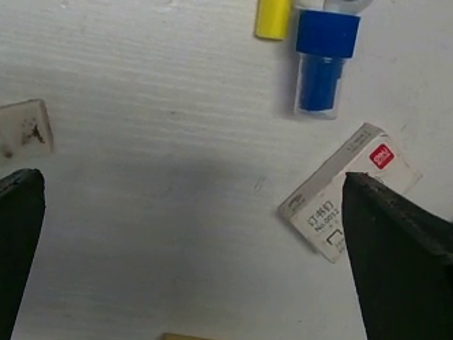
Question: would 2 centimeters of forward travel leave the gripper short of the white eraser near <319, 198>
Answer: yes

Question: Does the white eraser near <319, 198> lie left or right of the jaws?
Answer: right

